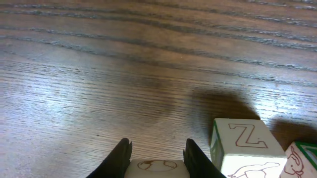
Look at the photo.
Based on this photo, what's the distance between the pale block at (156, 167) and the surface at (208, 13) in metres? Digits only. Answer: 0.08
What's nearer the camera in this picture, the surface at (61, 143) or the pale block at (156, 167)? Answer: pale block at (156, 167)
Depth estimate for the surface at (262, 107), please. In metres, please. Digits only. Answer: 0.10
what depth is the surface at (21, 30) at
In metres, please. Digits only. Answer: 0.10
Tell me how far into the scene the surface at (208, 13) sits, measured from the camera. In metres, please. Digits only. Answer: 0.08
